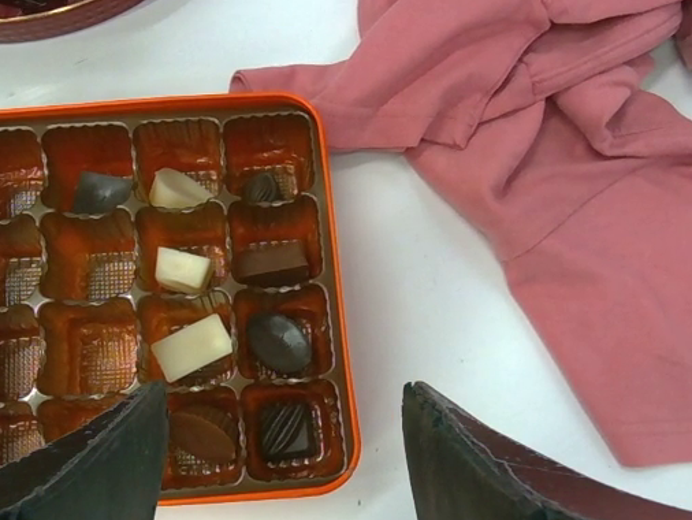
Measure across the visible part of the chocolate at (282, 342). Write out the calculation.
Physical span ≈ 2.9 cm
Opposite edges: (249, 342), (309, 342)
Span in pixels = 309 − 249 = 60 px
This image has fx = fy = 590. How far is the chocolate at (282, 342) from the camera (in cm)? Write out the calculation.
Distance = focal length × physical span / span in pixels = 590 × 2.9 / 60 = 28.5 cm
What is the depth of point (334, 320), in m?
0.258
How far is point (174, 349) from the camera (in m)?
0.285
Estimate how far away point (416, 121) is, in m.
0.311
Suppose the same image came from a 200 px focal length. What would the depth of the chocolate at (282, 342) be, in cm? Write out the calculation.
Distance = focal length × physical span / span in pixels = 200 × 2.9 / 60 = 9.7 cm
